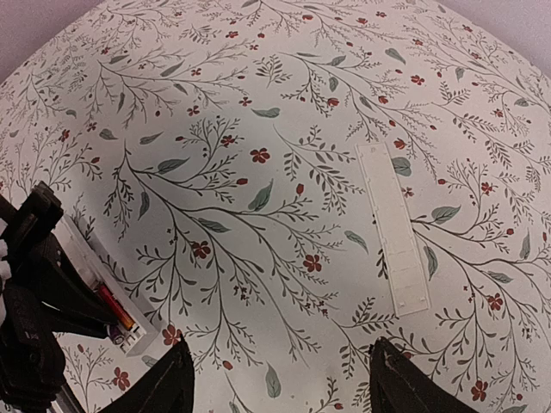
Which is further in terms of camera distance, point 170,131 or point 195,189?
point 170,131

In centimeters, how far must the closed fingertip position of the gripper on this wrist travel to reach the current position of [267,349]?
11.4

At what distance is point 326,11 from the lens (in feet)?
1.134

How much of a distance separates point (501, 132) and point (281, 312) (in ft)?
0.969

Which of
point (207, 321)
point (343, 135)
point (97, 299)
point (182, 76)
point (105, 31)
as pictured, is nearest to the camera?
point (97, 299)

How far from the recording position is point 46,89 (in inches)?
13.43

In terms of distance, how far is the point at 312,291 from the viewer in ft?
0.685

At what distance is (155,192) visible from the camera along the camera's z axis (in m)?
0.250

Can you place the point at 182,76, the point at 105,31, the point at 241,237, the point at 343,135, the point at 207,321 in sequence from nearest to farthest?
1. the point at 207,321
2. the point at 241,237
3. the point at 343,135
4. the point at 182,76
5. the point at 105,31

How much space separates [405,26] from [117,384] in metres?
0.519

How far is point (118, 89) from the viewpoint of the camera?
1.026ft

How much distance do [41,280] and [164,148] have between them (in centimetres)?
17.6

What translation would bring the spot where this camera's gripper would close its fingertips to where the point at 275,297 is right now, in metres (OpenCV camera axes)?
(-0.003, 0.016, 0.116)

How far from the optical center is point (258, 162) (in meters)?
0.254

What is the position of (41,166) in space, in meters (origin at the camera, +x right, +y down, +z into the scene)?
(-0.288, -0.047, 0.278)

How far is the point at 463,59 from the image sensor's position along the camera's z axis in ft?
0.982

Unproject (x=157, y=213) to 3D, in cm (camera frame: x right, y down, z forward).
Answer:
(-10.4, 0.8, 24.2)

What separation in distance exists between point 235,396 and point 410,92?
1.070 ft

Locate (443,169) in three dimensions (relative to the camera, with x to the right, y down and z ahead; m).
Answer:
(0.154, -0.032, 0.240)

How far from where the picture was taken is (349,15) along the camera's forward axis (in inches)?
13.37

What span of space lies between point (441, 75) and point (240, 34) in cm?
25.3

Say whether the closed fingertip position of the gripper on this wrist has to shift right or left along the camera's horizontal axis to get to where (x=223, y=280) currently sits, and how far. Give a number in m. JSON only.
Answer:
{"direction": "left", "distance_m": 0.042}

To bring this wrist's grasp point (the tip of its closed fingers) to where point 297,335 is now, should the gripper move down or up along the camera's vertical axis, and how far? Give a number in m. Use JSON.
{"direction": "down", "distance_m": 0.042}

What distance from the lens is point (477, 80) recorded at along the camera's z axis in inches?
11.17

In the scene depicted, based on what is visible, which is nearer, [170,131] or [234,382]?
[234,382]

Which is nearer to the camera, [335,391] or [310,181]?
[335,391]
